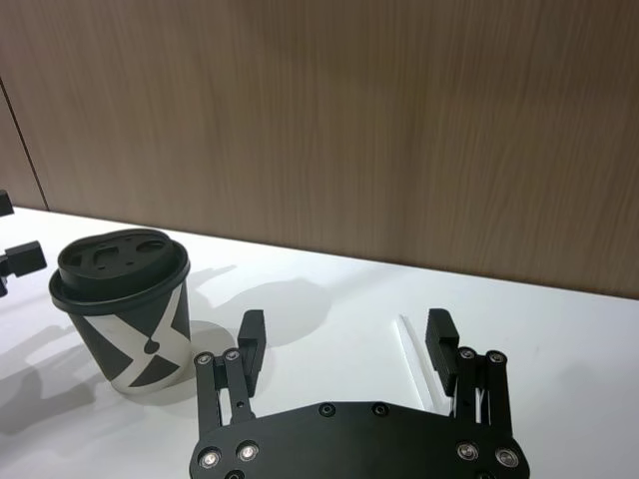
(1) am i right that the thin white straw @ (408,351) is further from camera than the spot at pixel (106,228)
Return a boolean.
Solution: False
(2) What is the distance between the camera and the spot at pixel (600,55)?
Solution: 11.8 inches.
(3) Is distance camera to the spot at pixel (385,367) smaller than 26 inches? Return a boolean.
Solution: True
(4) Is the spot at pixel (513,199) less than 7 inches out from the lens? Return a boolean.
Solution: False
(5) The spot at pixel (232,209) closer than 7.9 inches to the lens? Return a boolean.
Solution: False
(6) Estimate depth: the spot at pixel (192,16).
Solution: 15.3 inches.
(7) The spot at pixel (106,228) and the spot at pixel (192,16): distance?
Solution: 12.5 inches.
